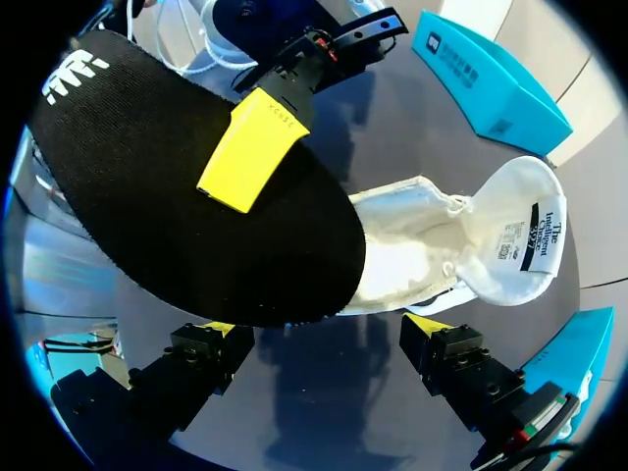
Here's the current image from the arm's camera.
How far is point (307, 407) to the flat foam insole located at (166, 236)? Around 22.4 cm, point to point.
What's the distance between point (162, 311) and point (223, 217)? Around 24.2 cm, point to point.
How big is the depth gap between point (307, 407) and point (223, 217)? Close to 11.0 cm.
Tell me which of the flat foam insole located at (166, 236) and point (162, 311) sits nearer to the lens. The nearer one is the flat foam insole located at (166, 236).
